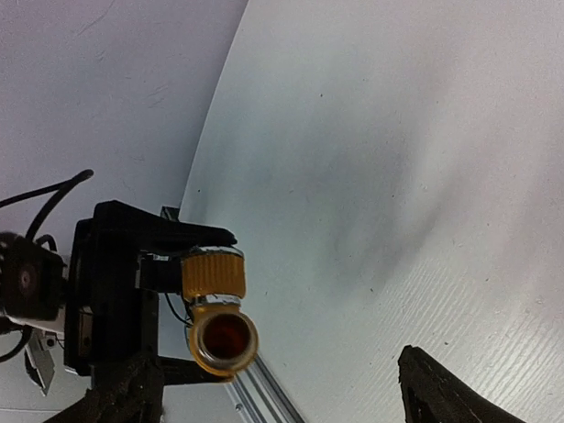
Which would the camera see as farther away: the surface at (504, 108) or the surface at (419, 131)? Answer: the surface at (419, 131)
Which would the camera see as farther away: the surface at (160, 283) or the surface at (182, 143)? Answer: the surface at (182, 143)
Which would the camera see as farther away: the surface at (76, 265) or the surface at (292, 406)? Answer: the surface at (292, 406)
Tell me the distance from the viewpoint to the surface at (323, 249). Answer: 0.322m
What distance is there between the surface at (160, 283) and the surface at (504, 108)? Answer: 0.287m
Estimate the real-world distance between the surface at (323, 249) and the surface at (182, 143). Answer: 0.462m
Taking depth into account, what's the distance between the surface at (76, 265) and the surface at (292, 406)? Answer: 0.291m
